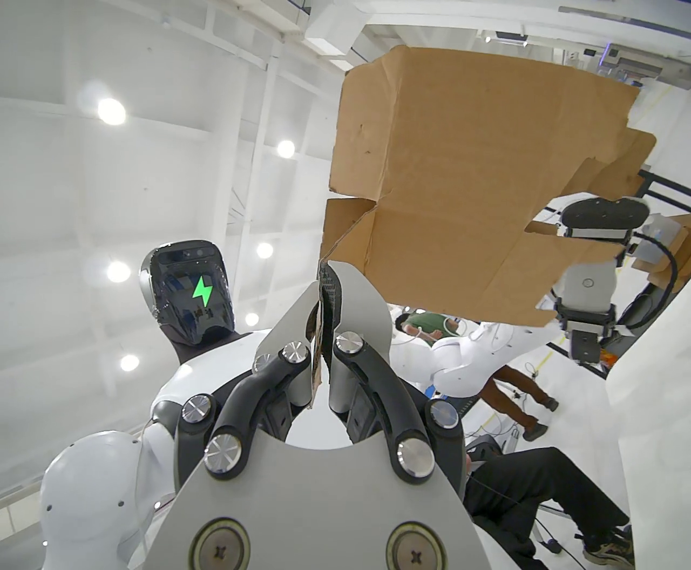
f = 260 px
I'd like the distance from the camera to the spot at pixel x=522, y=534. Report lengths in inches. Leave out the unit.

31.2

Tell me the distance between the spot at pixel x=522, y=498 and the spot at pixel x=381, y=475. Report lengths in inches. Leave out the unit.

53.8

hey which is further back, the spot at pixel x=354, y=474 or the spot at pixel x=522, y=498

spot at pixel x=522, y=498

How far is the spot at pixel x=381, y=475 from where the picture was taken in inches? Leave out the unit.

2.4

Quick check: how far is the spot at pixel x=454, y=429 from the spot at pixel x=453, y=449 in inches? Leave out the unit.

0.2

